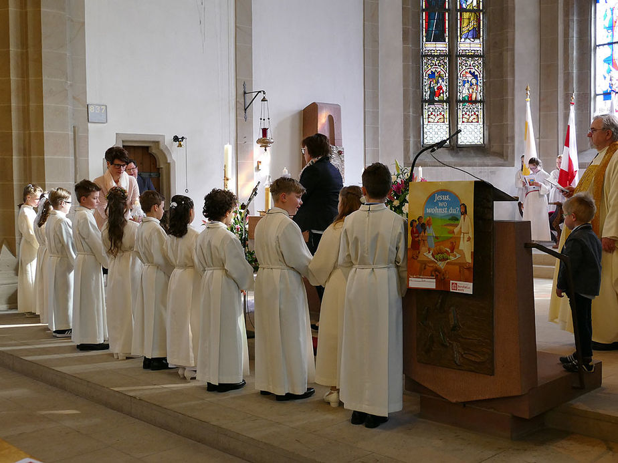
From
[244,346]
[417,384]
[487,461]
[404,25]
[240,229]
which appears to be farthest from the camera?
[404,25]

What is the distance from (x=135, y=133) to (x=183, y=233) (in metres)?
5.94

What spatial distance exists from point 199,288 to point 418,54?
10831 mm

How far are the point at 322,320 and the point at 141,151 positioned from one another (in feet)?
24.2

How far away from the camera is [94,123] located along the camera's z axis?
1034 cm

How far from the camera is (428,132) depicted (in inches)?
596

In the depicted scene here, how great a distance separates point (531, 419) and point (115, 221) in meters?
3.86

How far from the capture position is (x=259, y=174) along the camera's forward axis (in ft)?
40.1

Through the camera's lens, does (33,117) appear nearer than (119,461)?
No

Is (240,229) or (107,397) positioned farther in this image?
(240,229)

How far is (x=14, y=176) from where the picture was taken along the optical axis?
362 inches

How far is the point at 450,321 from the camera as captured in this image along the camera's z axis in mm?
3936

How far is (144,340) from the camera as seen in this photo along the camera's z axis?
5.83m

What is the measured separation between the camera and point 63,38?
934cm

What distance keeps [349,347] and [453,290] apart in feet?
2.38

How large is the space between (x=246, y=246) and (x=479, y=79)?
10610 mm

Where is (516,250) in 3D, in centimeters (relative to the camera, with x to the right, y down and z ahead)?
(113, 10, 370)

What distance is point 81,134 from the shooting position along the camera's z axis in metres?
10.2

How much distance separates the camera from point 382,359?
3.99 meters

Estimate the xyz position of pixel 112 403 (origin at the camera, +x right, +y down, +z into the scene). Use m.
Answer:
(-1.46, 1.28, 5.07)

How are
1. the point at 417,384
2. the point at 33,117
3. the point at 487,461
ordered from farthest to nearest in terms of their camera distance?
1. the point at 33,117
2. the point at 417,384
3. the point at 487,461

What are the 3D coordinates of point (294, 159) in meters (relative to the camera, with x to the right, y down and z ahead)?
(-0.27, -1.35, 12.79)
